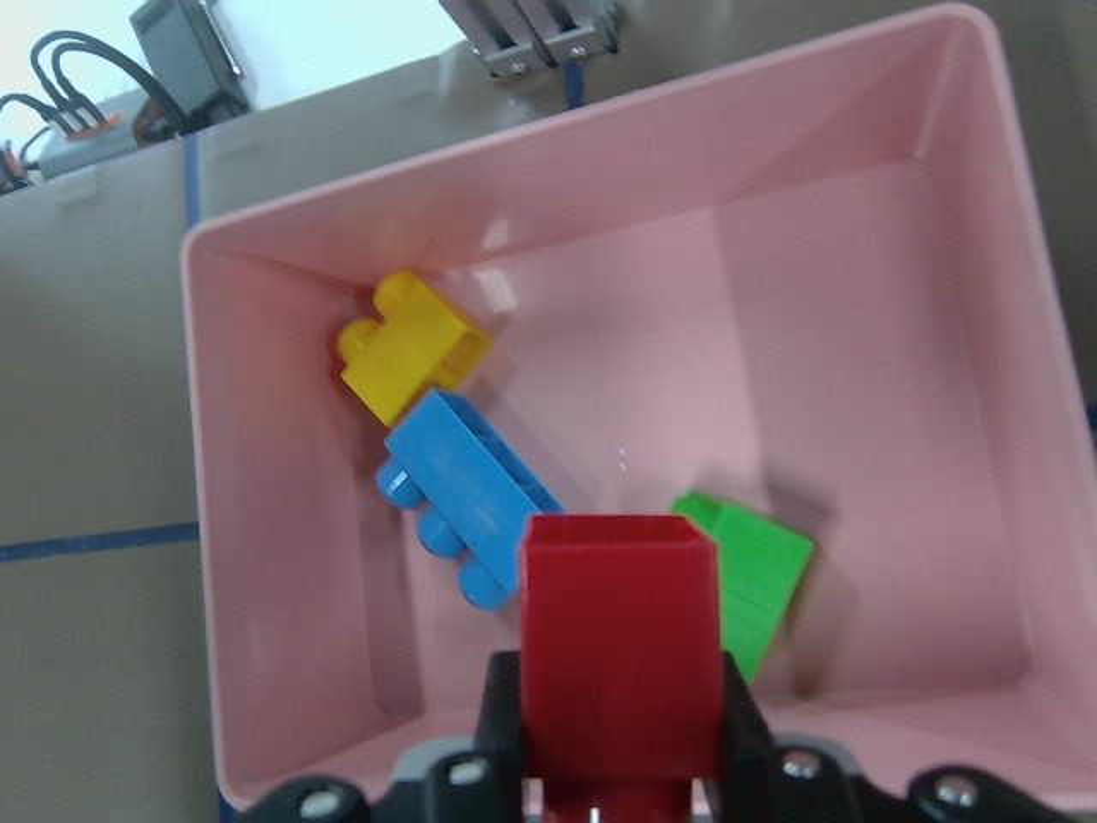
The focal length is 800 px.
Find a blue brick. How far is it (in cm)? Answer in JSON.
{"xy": [451, 462], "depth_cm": 36.9}
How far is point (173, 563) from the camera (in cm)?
46.6
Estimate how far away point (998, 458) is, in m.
0.315
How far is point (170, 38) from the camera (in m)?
0.568
